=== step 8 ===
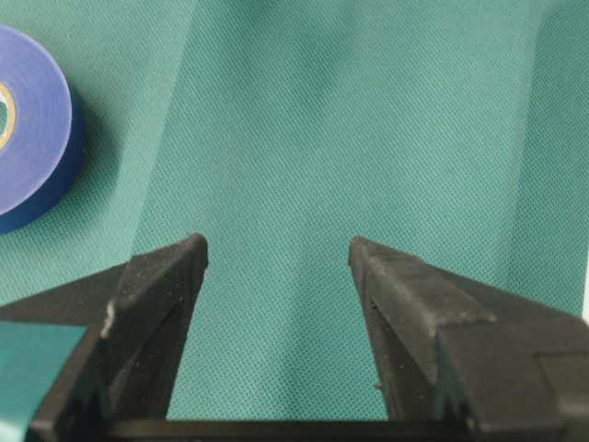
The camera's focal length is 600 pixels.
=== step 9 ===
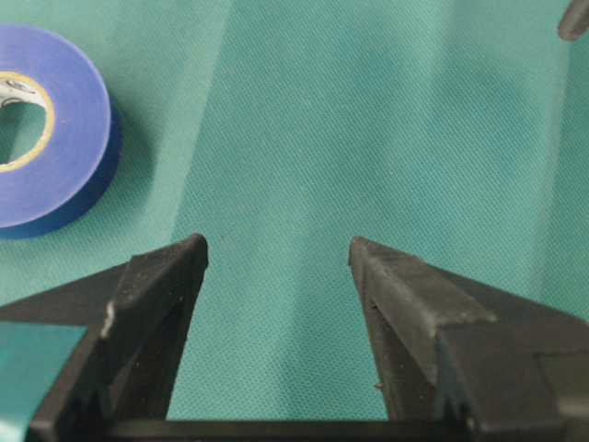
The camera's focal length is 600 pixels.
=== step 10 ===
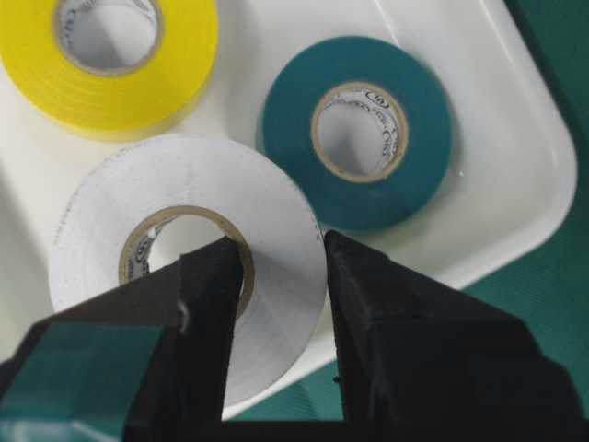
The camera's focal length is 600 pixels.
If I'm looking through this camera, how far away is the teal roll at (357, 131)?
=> 9.1in
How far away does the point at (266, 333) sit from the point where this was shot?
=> 5.7in
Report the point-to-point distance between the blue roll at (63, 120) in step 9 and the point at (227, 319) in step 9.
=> 3.5in
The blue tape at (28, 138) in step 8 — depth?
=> 8.0in
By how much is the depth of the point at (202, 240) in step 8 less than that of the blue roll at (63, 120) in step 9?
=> 2.3in
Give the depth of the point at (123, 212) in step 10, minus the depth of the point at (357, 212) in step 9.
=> -3.2in
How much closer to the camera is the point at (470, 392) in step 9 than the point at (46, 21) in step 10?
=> 4.9in
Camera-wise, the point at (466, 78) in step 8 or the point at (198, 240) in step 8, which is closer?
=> The point at (198, 240) in step 8
